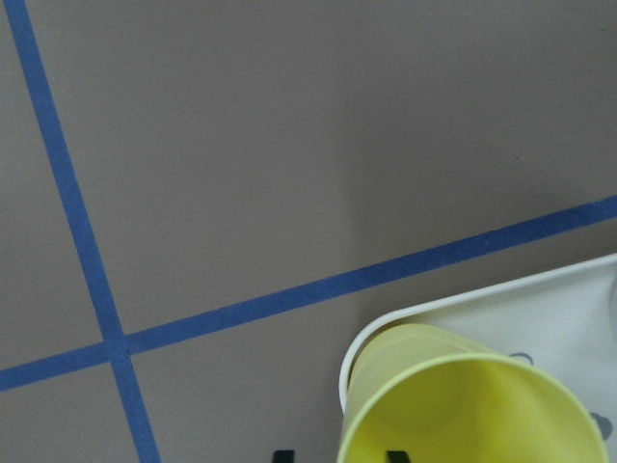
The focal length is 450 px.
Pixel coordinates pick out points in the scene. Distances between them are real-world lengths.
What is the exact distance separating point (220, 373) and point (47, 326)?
87 millimetres

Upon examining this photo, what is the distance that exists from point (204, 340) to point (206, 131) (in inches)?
3.89

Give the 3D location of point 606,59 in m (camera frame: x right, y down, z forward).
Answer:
(0.137, -0.080, 0.205)

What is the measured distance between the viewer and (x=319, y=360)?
212mm

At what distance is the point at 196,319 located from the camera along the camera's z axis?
21.4cm

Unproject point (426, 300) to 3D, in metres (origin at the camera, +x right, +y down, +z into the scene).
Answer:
(0.055, 0.031, 0.210)

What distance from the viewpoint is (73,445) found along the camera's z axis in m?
0.217

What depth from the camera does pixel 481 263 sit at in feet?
0.686

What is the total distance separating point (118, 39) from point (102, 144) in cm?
5.0

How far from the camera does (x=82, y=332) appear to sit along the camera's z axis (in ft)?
0.706

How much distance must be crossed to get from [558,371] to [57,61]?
0.907 feet

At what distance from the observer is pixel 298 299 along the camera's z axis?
8.35 inches

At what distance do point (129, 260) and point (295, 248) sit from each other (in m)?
0.079

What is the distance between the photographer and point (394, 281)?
0.691ft

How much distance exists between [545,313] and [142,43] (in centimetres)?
22.6

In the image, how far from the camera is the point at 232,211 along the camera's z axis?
0.212 metres

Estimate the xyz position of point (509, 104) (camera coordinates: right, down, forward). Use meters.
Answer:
(0.093, -0.060, 0.207)

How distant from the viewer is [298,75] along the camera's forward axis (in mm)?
209
